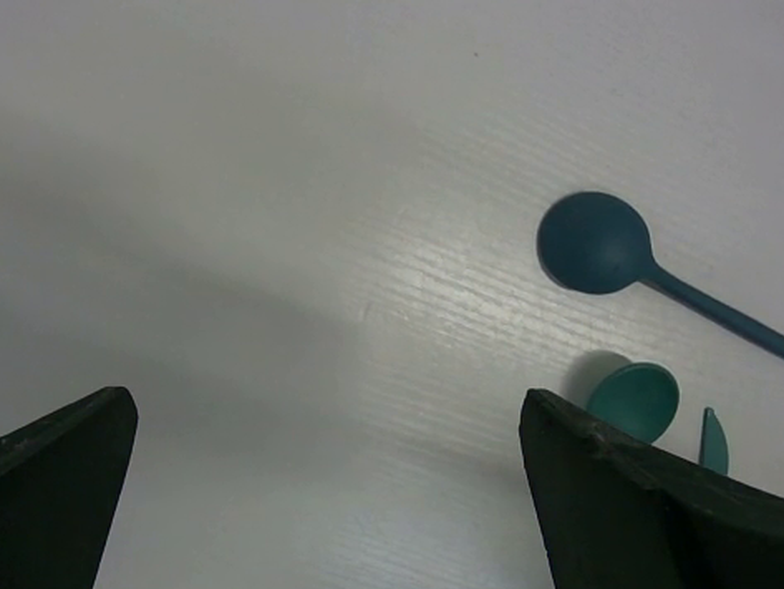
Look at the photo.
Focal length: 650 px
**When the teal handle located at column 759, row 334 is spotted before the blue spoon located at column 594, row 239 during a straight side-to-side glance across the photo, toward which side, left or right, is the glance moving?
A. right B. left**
B

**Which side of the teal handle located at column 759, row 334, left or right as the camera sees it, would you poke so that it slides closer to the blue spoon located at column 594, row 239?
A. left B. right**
B

